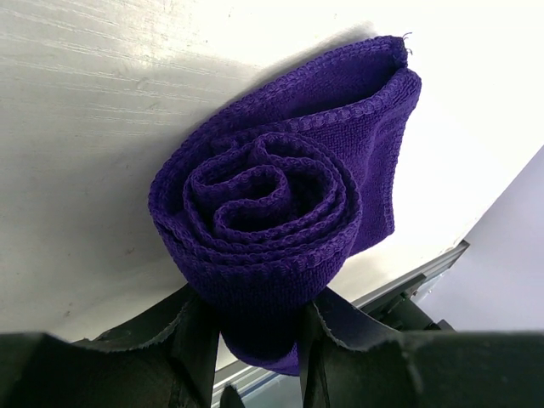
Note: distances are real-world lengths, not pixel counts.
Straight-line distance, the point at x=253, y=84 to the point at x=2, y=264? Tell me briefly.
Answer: Somewhere around 10 cm.
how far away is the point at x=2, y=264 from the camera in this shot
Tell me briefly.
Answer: Somewhere near 10 cm.
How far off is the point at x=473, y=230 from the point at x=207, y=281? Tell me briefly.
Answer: Somewhere around 75 cm.
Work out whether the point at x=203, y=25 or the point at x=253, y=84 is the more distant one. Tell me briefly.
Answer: The point at x=253, y=84 lies farther out.
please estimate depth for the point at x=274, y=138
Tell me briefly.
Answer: The point at x=274, y=138 sits about 11 cm away.
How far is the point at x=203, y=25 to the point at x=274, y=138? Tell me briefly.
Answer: I'd say 4 cm.
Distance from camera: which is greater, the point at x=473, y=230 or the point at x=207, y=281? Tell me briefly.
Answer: the point at x=473, y=230
